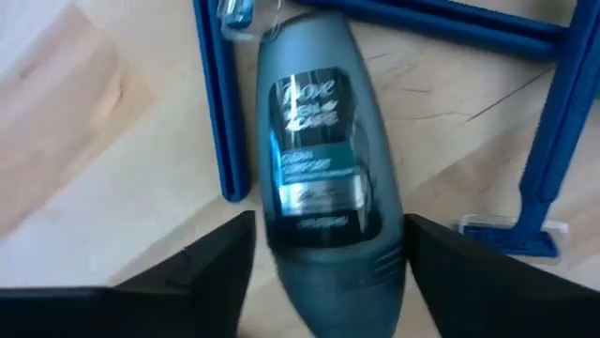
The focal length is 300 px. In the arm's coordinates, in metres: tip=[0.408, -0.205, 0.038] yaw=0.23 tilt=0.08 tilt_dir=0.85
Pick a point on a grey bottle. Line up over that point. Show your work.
Grey bottle: at (322, 169)
Where the gripper would land: (330, 224)
Gap right in the image ≈ -0.005 m
Gap up in the image ≈ 0.024 m
Image right, in the arm's axes = (cos(yaw), sin(yaw)) = (cos(0.23), sin(0.23)) = (0.974, 0.228)
Image up, in the arm's axes = (-sin(yaw), cos(yaw)) = (-0.228, 0.974)
Move = gap right × image right + gap up × image up = -0.005 × (0.974, 0.228) + 0.024 × (-0.228, 0.974) = (-0.010, 0.022) m
Target = tip + move = (0.408, -0.205) + (-0.010, 0.022) = (0.398, -0.183) m
Length of the move = √((-0.010)² + 0.022²) = 0.024 m
Lined up before moving (within 0.02 m)? 0.024 ≥ 0.02, so no
